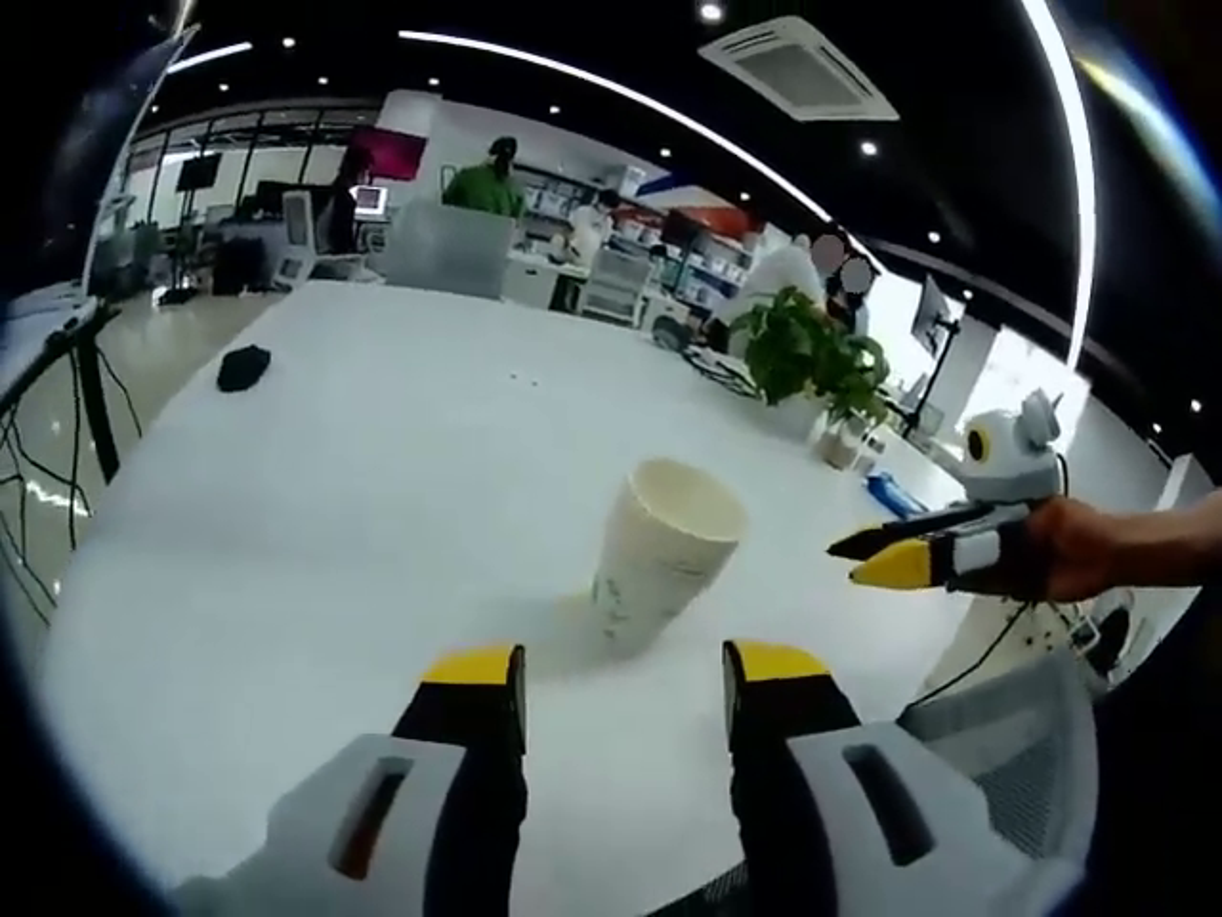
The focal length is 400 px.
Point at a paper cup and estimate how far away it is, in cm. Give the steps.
Position in the image: (642, 564)
Edges: (607, 522), (706, 588)
Apparent size = sqrt((706 - 607)^2 + (588 - 522)^2) = 119 px
Actual size: about 6.4 cm
Distance = focal length * actual size / apparent size = 400 * 6.4 / 119 = 21.5 cm
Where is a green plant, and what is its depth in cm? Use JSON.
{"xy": [799, 352], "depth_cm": 71.9}
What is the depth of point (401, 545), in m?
0.26
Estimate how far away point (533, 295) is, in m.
2.65
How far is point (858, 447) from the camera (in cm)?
77.3
